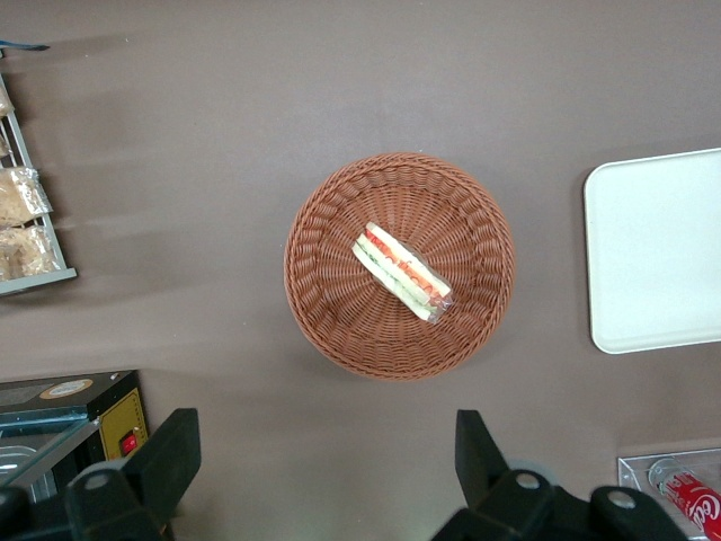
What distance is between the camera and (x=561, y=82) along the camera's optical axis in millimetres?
565

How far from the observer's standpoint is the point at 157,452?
119 mm

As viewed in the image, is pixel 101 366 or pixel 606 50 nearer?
pixel 606 50

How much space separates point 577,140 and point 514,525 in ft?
1.968

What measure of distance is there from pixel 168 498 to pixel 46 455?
1.474 feet

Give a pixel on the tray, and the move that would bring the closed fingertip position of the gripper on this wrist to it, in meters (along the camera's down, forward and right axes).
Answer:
(653, 254), offset (-0.083, 0.436, 0.413)

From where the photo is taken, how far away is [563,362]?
0.629m

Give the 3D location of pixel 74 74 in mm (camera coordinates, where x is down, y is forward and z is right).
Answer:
(-266, 574, -382)

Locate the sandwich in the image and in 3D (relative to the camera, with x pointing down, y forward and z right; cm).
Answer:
[402, 271], at (-0.6, 51.2, 4.6)

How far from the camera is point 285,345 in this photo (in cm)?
63.1

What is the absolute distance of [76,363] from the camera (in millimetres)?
641

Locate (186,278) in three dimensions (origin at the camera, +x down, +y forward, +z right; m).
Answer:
(0.004, 0.617, -0.251)

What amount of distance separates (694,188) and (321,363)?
56.4 cm

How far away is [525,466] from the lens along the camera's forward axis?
0.655 m

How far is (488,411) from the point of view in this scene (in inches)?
25.33

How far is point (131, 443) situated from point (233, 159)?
41.5 cm

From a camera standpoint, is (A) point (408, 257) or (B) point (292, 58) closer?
(A) point (408, 257)

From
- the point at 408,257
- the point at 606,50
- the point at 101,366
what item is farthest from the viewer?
the point at 101,366

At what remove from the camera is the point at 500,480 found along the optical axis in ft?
0.349
